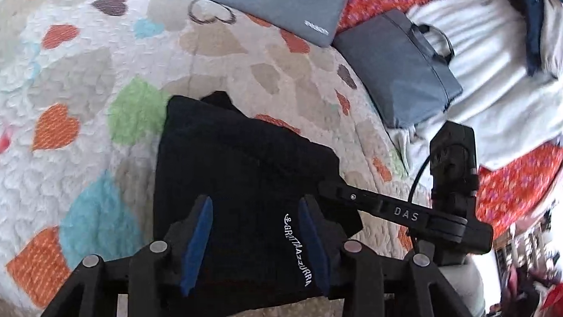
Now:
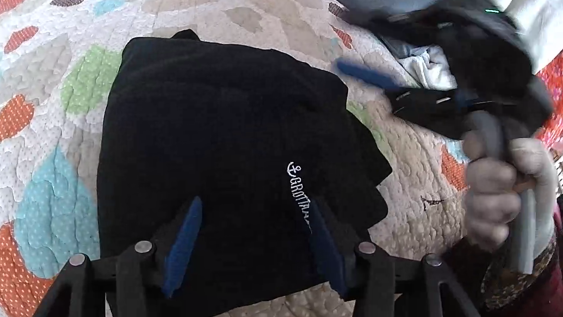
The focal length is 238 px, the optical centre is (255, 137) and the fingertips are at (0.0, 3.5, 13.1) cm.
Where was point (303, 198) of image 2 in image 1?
[293, 239]
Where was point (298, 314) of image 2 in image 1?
out of view
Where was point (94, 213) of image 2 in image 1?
[138, 233]
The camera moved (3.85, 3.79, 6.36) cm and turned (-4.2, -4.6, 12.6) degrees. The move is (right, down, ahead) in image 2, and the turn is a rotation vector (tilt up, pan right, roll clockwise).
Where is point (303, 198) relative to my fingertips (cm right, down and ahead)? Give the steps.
Match in image 1: (293, 239)
Lens distortion: too large to triangulate
Depth by eye ≈ 13.6 cm
Right of the camera = (x − centre x) × depth ÷ focal length = (303 − 255) × 13.6 ÷ 238 = 2.7 cm
Down from the camera = (y − centre y) × depth ÷ focal length = (198 − 137) × 13.6 ÷ 238 = 3.5 cm
Offset = (right, down, depth) − fingertips = (2.7, 3.5, 13.6) − (0.0, 3.5, 13.1) = (2.7, 0.0, 0.5) cm
Is that point where the fingertips would close? maybe
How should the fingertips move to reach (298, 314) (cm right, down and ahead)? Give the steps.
Match in image 1: out of view, so can't triangulate
Depth by eye ≈ 13.4 cm
Right of the camera ≈ 3.1 cm
Down from the camera ≈ 12.7 cm
Offset = (right, down, depth) − fingertips = (3.1, 12.7, 13.4) − (0.0, 3.5, 13.1) = (3.1, 9.2, 0.3) cm
Is that point where the fingertips would close? no
